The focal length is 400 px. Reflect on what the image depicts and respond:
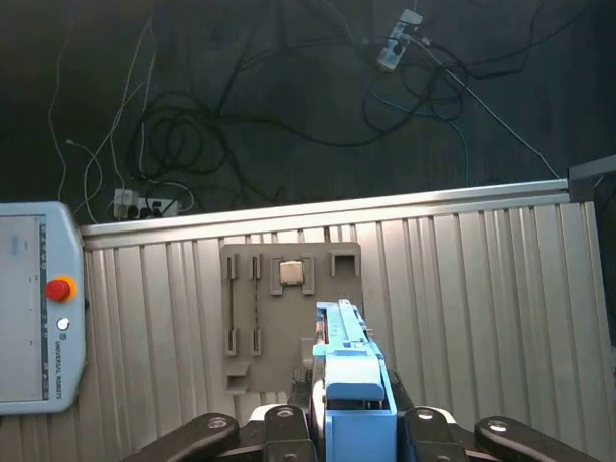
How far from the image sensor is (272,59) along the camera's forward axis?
4.744ft

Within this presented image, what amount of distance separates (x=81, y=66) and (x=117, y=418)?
1.345 meters

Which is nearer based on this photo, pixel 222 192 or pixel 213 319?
pixel 213 319

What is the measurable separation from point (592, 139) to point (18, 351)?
71.33 inches

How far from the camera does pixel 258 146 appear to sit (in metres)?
1.441

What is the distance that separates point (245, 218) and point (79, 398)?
36.4cm

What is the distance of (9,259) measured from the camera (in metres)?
0.566

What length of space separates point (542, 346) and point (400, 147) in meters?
0.988

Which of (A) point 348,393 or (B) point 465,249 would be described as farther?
(B) point 465,249

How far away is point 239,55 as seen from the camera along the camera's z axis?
1.444 m

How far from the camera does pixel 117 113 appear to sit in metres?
1.444

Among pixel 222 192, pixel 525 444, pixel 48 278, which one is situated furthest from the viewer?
pixel 222 192

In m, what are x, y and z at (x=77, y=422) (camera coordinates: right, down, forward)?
(-0.343, 0.284, 0.588)

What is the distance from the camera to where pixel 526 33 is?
146.8 cm

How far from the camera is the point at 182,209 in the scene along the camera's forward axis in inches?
56.21

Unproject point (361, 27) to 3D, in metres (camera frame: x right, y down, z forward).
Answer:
(0.197, -0.744, 1.453)

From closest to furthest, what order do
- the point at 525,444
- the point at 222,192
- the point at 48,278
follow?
the point at 525,444, the point at 48,278, the point at 222,192

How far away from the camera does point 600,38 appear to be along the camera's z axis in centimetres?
146.7

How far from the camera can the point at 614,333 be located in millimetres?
1443

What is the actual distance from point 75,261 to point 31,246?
0.067m

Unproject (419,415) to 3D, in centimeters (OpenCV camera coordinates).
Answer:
(3.1, 5.1, 10.9)

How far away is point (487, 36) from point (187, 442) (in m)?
1.723

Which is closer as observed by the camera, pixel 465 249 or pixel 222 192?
pixel 465 249
